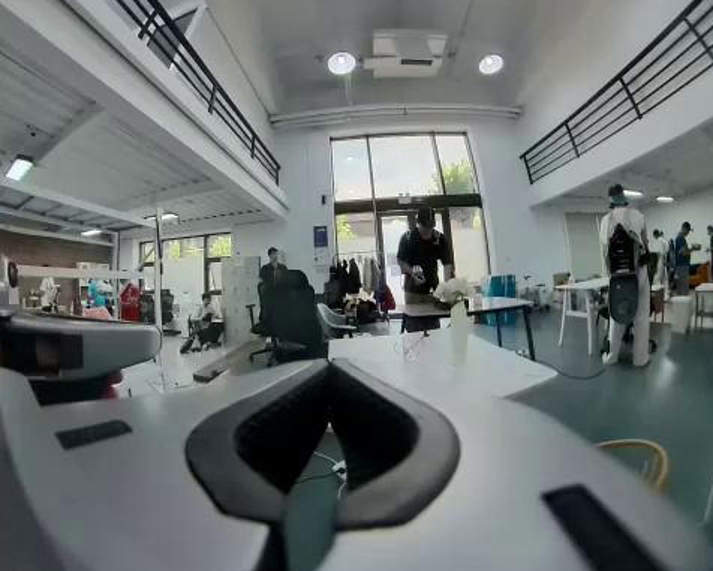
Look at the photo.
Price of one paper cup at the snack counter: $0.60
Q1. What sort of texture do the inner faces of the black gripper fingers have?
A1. A ridged, bumpy texture

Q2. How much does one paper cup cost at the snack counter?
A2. One paper cup costs $0.60.

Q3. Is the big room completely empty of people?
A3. No, there are several people in the room.

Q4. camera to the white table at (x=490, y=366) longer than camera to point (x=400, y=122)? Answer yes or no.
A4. no

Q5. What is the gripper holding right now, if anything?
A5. Nothing

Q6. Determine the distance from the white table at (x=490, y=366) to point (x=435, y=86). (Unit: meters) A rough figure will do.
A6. about 6.0 m

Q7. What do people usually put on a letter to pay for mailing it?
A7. A postage stamp

